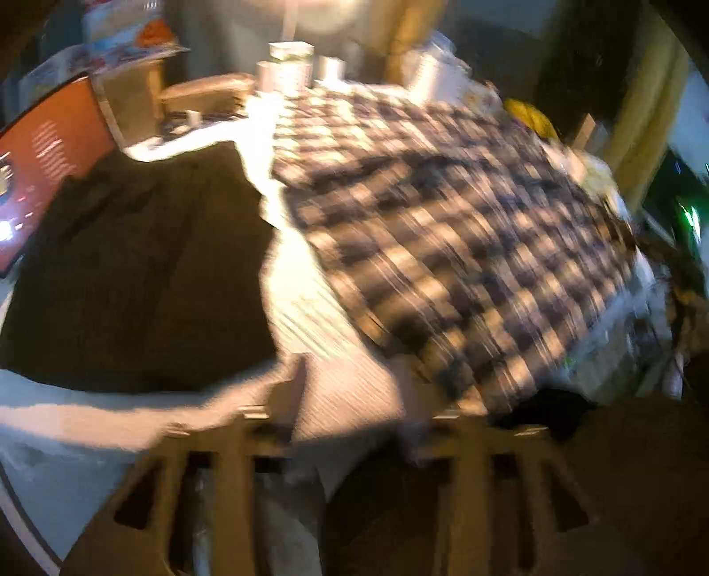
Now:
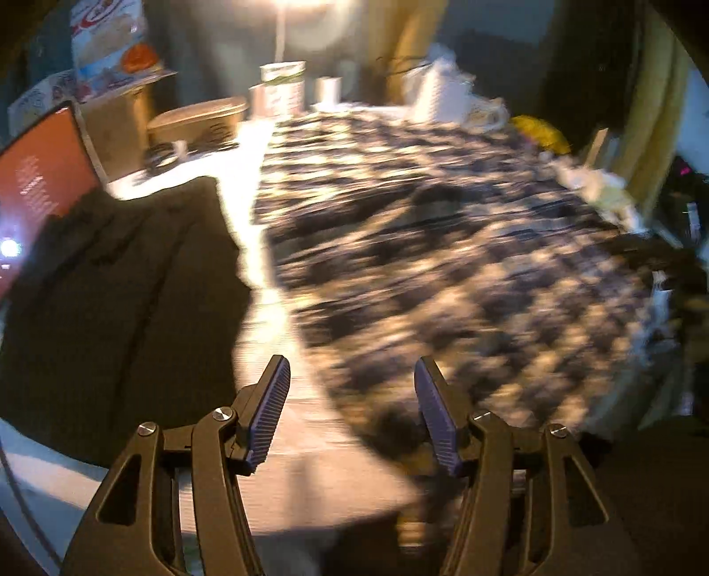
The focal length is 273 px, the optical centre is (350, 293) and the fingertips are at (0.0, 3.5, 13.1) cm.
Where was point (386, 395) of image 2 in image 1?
[392, 310]
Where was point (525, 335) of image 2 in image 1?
[508, 277]
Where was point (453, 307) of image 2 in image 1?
[446, 247]
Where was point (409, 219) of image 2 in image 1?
[409, 182]
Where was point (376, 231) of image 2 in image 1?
[381, 190]
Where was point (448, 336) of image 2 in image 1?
[442, 268]
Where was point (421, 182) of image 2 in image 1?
[420, 154]
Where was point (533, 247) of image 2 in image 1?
[518, 211]
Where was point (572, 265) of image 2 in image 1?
[553, 230]
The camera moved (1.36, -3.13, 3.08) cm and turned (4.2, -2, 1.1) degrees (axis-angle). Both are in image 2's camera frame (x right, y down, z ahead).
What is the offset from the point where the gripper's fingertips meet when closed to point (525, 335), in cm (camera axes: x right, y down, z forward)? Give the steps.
Match in image 1: (508, 277)
Lens distortion: too large to triangulate
Depth by eye ≈ 16.5 cm
Right of the camera ≈ 12.6 cm
Down from the camera ≈ 3.0 cm
Offset = (right, down, depth) - fingertips = (12.6, 3.0, 16.5) - (0.0, 3.5, 13.1) = (12.6, -0.5, 3.4) cm
Would closing now pinch that exact spot? no
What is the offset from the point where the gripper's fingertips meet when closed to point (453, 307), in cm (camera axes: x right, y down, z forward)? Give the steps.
Match in image 1: (446, 247)
Lens distortion: too large to triangulate
Depth by eye ≈ 16.9 cm
Right of the camera ≈ 6.7 cm
Down from the camera ≈ 0.9 cm
Offset = (right, down, depth) - fingertips = (6.7, 0.9, 16.9) - (0.0, 3.5, 13.1) = (6.7, -2.6, 3.8) cm
Would closing now pinch that exact spot? no
